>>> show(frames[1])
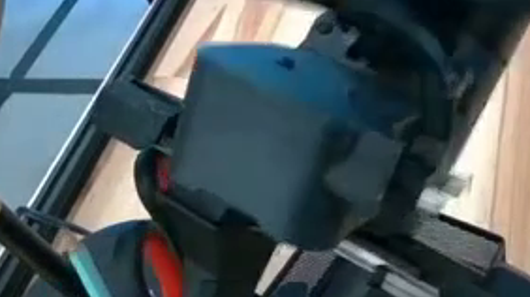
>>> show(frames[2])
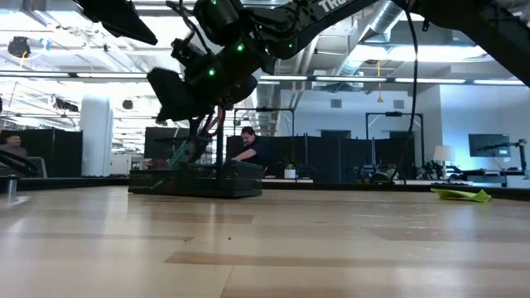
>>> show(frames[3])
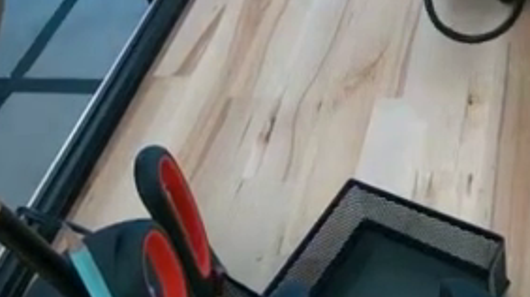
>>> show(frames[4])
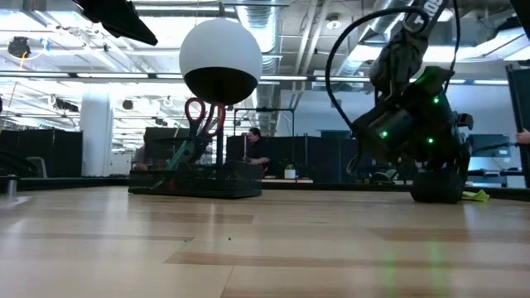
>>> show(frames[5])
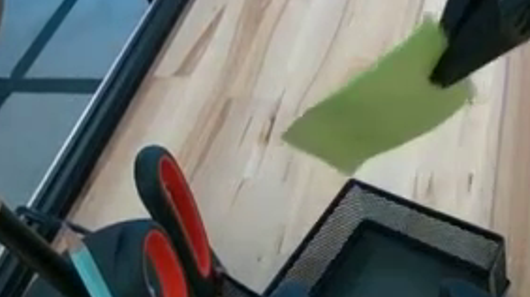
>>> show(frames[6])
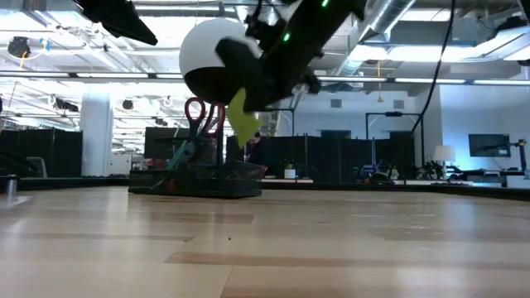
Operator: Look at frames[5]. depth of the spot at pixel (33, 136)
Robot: 199.7cm
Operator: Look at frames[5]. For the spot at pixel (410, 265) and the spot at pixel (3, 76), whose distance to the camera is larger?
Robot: the spot at pixel (3, 76)
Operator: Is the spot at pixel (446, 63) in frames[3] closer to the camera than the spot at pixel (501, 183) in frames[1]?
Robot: no
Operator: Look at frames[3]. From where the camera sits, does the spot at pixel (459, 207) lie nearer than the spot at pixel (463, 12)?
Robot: yes
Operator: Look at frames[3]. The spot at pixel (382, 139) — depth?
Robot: 45.0cm
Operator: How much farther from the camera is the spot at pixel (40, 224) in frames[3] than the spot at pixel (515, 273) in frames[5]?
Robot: 12.2cm
